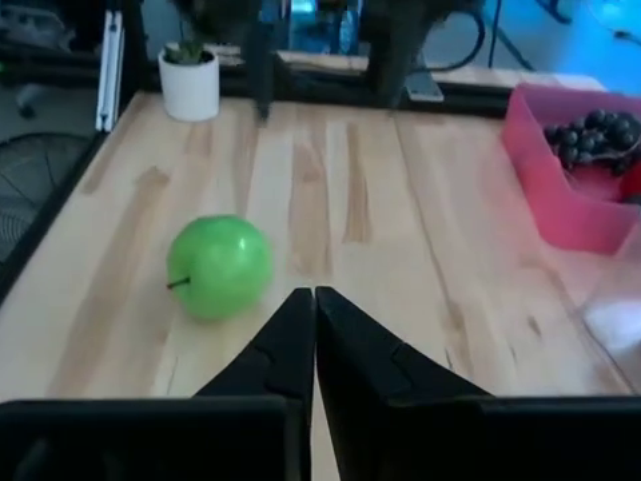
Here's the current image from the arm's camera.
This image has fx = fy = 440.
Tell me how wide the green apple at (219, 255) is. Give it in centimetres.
8.0 cm
